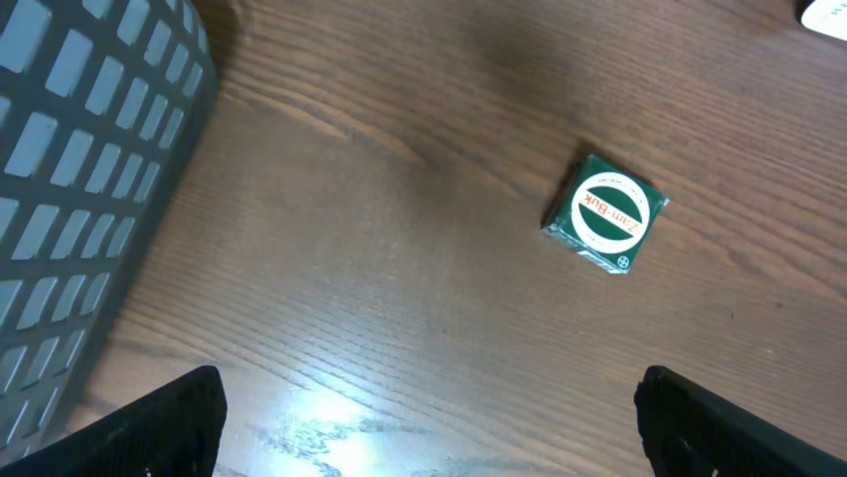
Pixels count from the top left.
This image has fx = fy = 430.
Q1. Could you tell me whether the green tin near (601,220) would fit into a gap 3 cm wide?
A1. no

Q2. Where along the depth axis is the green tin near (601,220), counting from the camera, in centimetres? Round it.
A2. 30 cm

